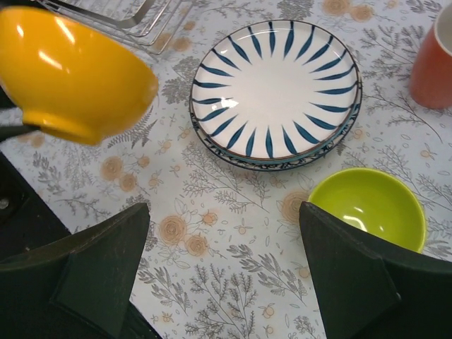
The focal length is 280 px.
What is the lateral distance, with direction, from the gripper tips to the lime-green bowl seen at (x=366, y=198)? About 155 millimetres to the right, I think.
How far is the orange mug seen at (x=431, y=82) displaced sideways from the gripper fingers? Just about 221 millimetres to the right.
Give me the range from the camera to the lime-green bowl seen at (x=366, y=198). The depth is 304 millimetres.
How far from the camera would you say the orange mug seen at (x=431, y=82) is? Estimated at 295 millimetres.
